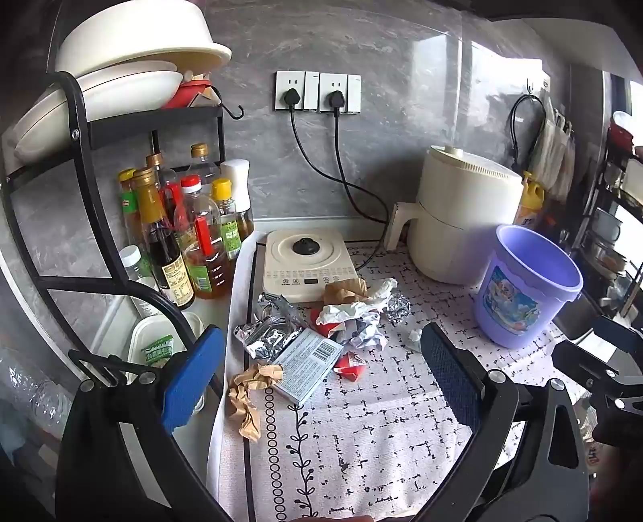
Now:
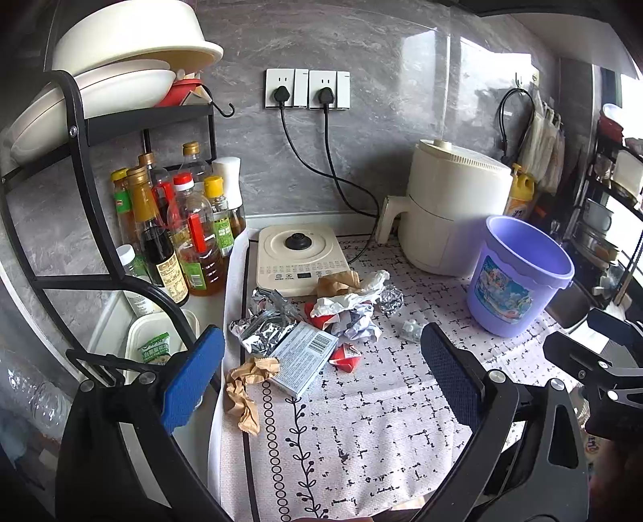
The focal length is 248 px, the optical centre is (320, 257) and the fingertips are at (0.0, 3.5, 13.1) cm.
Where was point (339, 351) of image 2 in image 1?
[344, 359]
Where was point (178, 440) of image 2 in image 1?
[178, 441]
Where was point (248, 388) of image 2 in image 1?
[250, 394]
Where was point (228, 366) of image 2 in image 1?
[231, 371]
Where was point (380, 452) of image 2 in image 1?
[380, 462]
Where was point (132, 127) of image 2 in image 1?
[137, 129]
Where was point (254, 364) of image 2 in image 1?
[257, 371]
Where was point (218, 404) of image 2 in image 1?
[220, 409]
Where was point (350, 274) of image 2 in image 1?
[357, 281]
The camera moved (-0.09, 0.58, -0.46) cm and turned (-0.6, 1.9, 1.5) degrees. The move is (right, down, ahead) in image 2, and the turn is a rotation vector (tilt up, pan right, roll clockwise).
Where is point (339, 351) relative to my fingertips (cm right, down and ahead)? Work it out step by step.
Match in image 1: (344, 359)
Lens distortion: small
Corrected for the turn = (344, 359) rotated by (0.6, -1.9, -1.5) degrees = (338, 355)
Disparity in y = 355 - 351 = 4 px, too small to triangulate
Depth by eye ~ 33.2 cm
Right of the camera ~ 2.7 cm
Down from the camera ~ 13.2 cm
Offset = (right, down, depth) - fingertips = (2.7, 13.2, 33.2) - (0.0, 3.5, 13.1) = (2.7, 9.7, 20.1) cm
If I closed now, would that point be between the fingertips? no
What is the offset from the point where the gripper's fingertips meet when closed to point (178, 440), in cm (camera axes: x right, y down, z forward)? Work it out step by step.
Match in image 1: (178, 441)
Lens distortion: too large to triangulate
Depth by eye ~ 20.2 cm
Right of the camera ~ -17.5 cm
Down from the camera ~ 22.5 cm
Offset = (right, down, depth) - fingertips = (-17.5, 22.5, 20.2) - (0.0, 3.5, 13.1) = (-17.5, 19.0, 7.1) cm
If I closed now, would that point be between the fingertips? no
